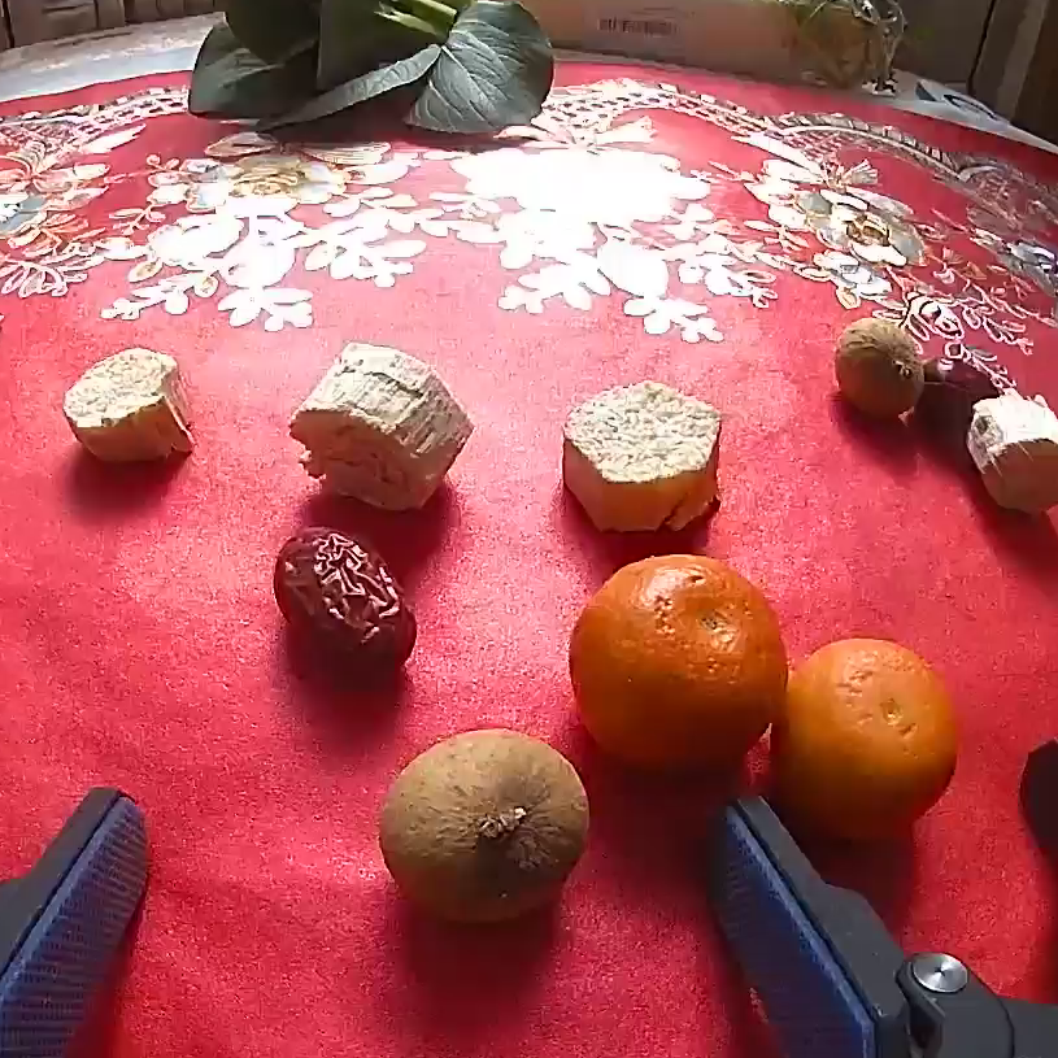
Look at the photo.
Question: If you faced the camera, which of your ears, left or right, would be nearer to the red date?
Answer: right

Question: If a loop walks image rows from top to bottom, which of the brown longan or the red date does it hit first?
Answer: the red date

